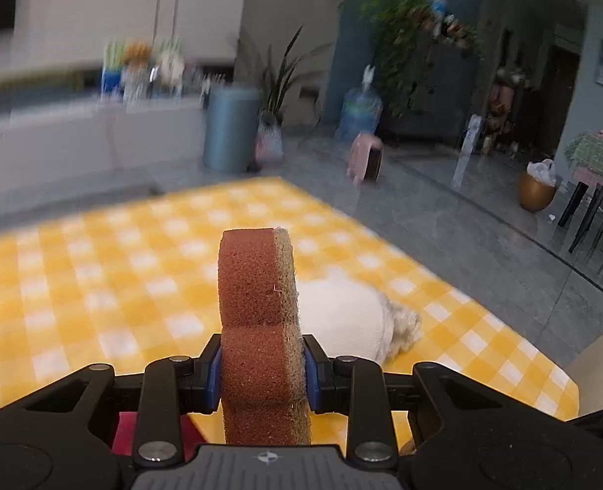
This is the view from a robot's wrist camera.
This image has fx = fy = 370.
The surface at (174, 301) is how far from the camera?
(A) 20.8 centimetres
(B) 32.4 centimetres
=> B
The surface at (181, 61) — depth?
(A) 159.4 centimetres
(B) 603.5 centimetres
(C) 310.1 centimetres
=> A
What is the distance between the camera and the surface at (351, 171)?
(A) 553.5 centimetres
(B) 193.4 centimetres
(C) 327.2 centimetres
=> B
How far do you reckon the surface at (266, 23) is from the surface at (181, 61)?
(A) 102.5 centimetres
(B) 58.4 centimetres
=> B
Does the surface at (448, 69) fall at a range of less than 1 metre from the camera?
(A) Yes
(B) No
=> B
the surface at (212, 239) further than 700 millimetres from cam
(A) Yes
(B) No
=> B
